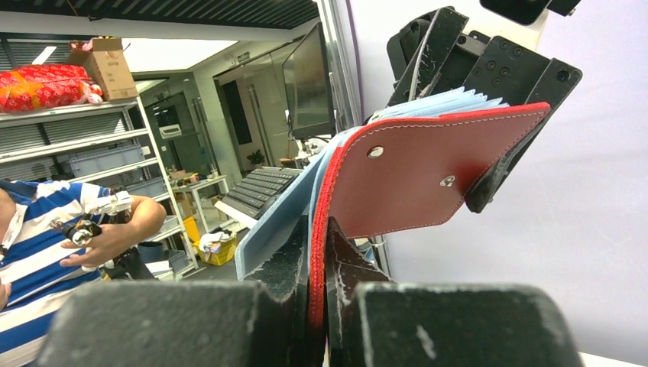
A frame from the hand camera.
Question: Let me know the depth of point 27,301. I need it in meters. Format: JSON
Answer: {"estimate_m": 0.809}

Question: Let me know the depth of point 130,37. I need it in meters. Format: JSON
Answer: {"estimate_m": 3.268}

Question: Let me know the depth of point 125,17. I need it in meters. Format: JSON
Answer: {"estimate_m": 3.235}

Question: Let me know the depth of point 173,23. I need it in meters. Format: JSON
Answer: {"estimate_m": 3.629}

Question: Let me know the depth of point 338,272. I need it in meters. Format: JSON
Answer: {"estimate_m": 0.083}

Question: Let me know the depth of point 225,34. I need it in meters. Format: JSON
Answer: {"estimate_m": 4.145}

